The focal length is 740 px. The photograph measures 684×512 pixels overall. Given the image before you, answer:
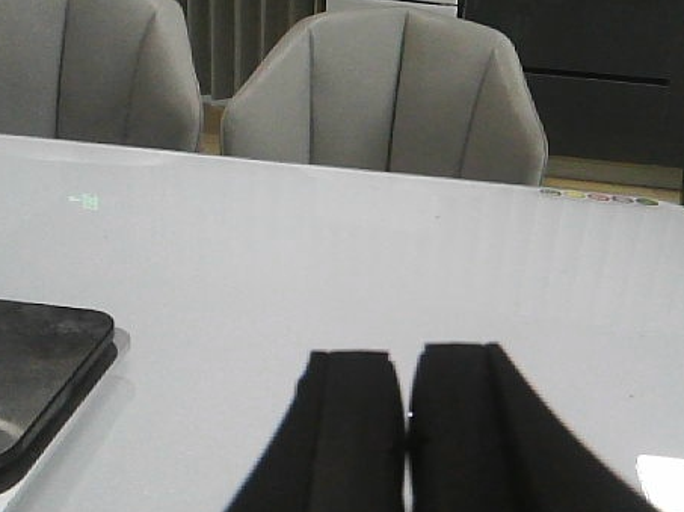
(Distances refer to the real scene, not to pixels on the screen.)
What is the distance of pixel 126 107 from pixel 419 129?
1.483ft

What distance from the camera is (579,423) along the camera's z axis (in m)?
0.46

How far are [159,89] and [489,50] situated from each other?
0.50m

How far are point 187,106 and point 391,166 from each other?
324 millimetres

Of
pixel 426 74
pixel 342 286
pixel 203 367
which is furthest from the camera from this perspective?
pixel 426 74

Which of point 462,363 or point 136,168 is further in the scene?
point 136,168

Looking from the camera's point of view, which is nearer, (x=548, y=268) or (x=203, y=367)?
(x=203, y=367)

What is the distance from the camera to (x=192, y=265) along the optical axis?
2.056 ft

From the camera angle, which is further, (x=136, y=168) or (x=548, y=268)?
(x=136, y=168)

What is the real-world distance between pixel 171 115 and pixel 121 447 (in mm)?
753

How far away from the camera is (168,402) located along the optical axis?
455mm

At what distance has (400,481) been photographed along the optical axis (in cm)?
9.2

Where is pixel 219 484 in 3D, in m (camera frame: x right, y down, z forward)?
(-0.062, 0.115, 0.395)

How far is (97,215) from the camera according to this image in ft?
2.34

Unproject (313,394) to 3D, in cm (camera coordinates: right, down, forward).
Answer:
(-0.4, 2.0, 10.9)

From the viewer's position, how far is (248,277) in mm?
612

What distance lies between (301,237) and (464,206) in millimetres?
202

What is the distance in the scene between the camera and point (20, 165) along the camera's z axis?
32.67 inches

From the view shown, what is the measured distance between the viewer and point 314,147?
1.16m

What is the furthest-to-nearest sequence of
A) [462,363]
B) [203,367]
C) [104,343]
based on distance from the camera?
[203,367] > [104,343] > [462,363]

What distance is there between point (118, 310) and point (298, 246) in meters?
0.18

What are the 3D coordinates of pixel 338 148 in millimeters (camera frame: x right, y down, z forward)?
(-5, -169, 1161)

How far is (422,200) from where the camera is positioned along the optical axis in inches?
31.79
